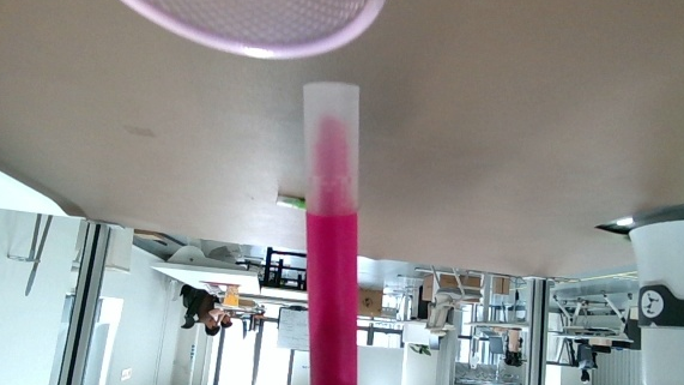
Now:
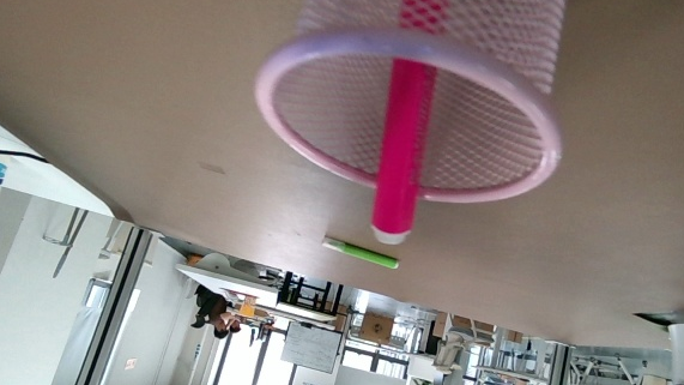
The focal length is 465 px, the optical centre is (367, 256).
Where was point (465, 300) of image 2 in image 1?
[434, 244]
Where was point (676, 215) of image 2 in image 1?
[603, 93]
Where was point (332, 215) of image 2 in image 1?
[277, 166]
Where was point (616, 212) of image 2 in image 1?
[545, 103]
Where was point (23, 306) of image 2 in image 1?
[0, 329]
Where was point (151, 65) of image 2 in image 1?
[28, 4]
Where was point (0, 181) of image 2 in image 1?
out of view
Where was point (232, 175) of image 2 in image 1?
[163, 136]
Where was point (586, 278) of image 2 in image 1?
[539, 193]
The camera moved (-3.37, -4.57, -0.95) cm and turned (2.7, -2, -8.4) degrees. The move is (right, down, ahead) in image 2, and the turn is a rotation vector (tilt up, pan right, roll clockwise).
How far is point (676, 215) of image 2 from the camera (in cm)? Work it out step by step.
Same point in image 1: (603, 93)
Lens distortion: small
With the camera's turn undone = (603, 93) rotated by (-2.7, 2, 8.4) degrees = (640, 152)
Shift in y = 152 - 215 = -63 px
Pixels from centre = 152 - 256 = -104 px
Depth = (focal length × move down - pixels from centre × move ahead) / shift = (465 × (-4.57) - (-104) × (-0.95)) / (-63) = (-2125.05 - 98.8) / (-63) = -2223.85 / (-63) = 35.3 cm
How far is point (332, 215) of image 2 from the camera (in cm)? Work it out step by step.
Same point in image 1: (277, 166)
Lens distortion: small
With the camera's turn undone = (277, 166) rotated by (-2.7, 2, 8.4) degrees = (307, 178)
Shift in y = 178 - 215 = -37 px
Pixels from centre = 178 - 256 = -78 px
Depth = (focal length × move down - pixels from centre × move ahead) / shift = (465 × (-4.57) - (-78) × (-0.95)) / (-37) = (-2125.05 - 74.1) / (-37) = -2199.15 / (-37) = 59.4 cm
